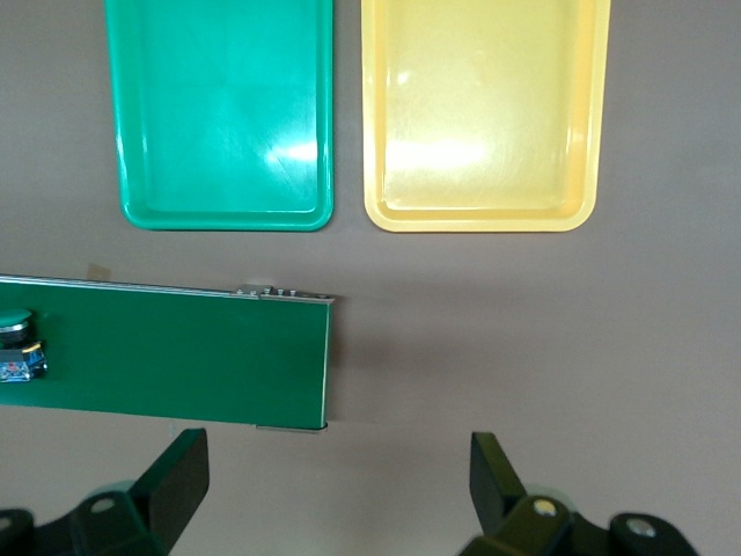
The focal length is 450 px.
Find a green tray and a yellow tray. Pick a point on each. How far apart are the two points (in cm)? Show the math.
Green tray: at (222, 81), depth ≈ 52.5 cm
Yellow tray: at (482, 89), depth ≈ 51.7 cm
Offset across the image ≈ 30.4 cm
Depth offset = 52.5 - 51.7 = 0.8 cm
Total distance = sqrt(offset across the image^2 + depth offset^2) = sqrt(30.4^2 + 0.8^2) = 30.4 cm
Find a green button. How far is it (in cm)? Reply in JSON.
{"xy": [12, 317], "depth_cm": 48.9}
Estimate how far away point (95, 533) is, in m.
0.096
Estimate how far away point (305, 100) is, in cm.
52.5
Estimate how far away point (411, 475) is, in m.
0.595
